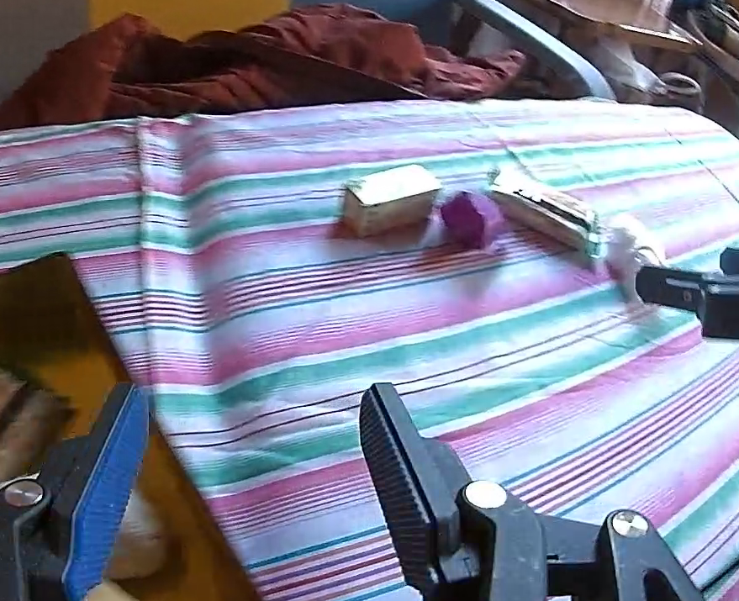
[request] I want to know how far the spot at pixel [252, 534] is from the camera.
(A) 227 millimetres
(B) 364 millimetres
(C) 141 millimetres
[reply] A
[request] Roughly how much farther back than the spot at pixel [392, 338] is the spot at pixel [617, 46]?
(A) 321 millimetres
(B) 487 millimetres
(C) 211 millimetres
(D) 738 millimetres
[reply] D
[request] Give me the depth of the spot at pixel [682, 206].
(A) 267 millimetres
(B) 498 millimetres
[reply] B
